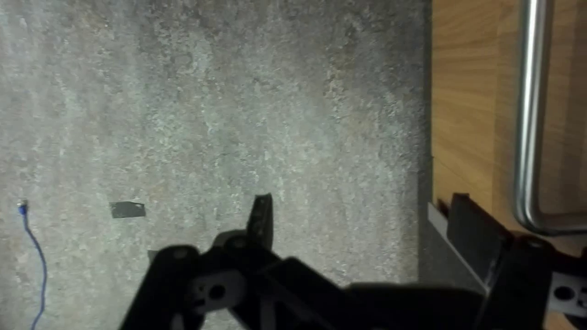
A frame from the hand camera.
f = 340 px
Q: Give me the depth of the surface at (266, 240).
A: 13.2 centimeters
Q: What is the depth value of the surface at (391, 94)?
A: 86.6 centimeters
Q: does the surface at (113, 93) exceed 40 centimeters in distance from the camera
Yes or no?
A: yes
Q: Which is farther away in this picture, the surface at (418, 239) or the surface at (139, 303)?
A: the surface at (418, 239)
